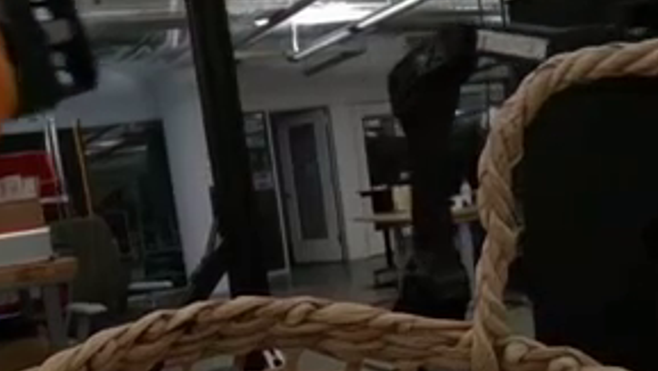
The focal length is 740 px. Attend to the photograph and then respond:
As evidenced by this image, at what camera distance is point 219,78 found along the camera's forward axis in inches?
29.79

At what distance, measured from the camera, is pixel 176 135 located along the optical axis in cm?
508.0

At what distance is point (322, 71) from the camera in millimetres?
5094

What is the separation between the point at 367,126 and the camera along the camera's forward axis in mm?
5095

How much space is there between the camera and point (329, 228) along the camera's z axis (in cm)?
495.9

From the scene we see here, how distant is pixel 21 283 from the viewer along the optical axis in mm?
2336

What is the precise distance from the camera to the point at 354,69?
16.818 feet
